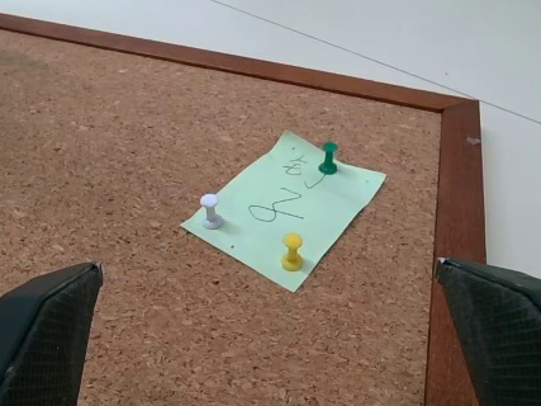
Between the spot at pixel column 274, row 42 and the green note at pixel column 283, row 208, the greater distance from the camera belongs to the spot at pixel column 274, row 42.
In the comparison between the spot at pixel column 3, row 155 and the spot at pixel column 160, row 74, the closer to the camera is the spot at pixel column 3, row 155.
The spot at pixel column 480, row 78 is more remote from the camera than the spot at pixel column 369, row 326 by 17.6cm.
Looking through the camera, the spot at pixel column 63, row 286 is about 7.9cm away.
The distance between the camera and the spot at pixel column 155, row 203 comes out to 19.4cm.
